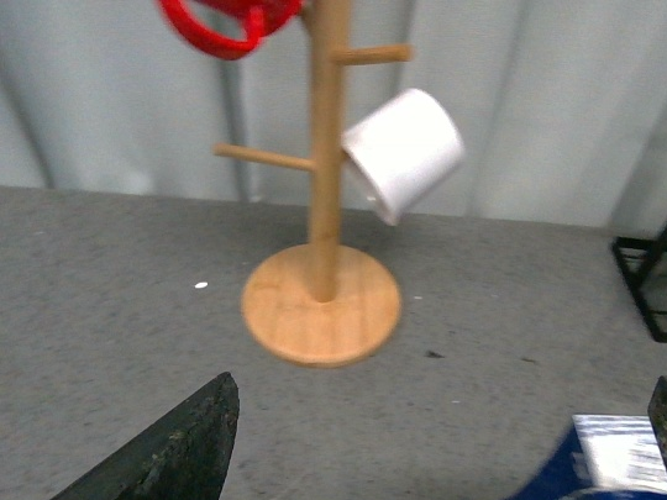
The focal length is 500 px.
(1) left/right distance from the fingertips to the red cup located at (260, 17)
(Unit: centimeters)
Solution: Left by 6.7 cm.
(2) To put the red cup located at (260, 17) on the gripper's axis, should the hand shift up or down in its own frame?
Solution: Up.
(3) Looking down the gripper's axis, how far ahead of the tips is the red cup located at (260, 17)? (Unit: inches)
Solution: 6.4 in.
